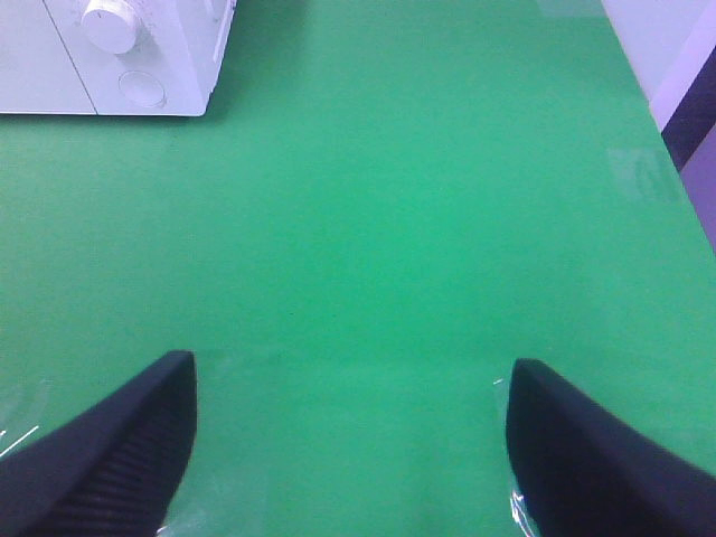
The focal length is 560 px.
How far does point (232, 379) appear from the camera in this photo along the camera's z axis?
0.366 m

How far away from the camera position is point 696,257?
431mm

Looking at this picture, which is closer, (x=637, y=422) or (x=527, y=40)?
(x=637, y=422)

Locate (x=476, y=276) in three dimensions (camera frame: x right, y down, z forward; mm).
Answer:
(88, 22, 416)

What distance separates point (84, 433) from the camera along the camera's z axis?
80 mm

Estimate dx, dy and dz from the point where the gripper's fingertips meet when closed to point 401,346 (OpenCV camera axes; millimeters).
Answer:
(29, 37, 262)

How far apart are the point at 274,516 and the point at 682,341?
294mm

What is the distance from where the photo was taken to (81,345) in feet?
1.240

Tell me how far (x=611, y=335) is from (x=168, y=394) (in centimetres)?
36.1

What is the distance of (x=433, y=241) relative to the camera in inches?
17.04

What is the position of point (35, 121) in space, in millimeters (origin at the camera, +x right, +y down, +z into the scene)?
(-284, -110, 497)

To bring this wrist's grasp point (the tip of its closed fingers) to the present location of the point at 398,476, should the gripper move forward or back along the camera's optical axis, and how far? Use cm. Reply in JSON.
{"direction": "forward", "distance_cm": 21.5}

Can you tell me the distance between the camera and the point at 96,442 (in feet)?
0.253

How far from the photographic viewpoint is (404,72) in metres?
0.547

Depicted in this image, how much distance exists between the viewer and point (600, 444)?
0.278 ft

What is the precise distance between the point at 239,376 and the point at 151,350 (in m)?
0.063

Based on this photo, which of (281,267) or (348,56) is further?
(348,56)

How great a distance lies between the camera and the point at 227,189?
0.457 m

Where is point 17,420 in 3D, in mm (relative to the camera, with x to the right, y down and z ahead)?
(-212, 108, 351)

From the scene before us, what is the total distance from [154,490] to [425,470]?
0.269 m

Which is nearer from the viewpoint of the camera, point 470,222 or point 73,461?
point 73,461

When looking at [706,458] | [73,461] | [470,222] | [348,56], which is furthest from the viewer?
[348,56]

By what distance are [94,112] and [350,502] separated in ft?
1.227

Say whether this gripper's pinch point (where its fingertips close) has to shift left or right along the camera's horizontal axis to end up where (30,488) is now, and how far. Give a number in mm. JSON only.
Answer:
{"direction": "left", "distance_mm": 38}

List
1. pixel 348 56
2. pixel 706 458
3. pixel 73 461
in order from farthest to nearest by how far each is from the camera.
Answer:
pixel 348 56 > pixel 706 458 > pixel 73 461

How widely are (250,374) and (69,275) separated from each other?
15.6 cm

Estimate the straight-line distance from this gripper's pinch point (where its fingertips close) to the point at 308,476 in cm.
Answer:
24.0
